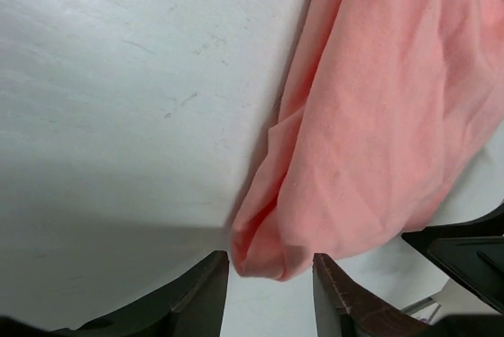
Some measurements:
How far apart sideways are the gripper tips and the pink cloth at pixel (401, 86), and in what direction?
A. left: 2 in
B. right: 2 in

B. right: 2 in

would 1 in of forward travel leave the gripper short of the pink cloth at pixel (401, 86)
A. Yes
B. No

A. Yes

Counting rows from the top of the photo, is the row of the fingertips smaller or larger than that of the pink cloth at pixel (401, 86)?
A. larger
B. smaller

A. larger

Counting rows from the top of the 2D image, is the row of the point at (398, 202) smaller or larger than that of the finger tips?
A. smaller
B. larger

A. smaller

